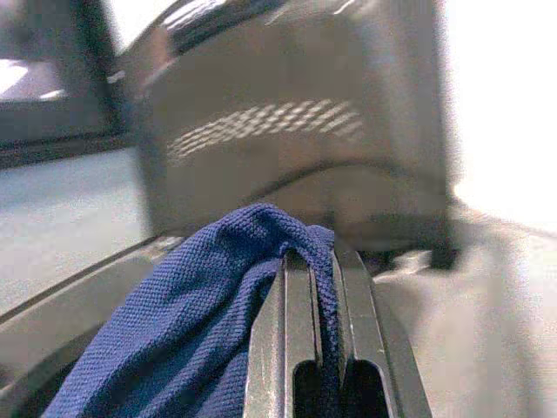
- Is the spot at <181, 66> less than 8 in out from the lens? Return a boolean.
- false
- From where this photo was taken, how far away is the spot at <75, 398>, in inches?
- 3.4 in
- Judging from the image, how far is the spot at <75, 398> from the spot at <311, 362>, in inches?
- 2.5 in
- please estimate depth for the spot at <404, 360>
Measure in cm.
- 6.7 cm
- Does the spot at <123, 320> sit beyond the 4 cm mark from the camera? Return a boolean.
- true
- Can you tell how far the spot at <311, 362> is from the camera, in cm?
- 6.4 cm
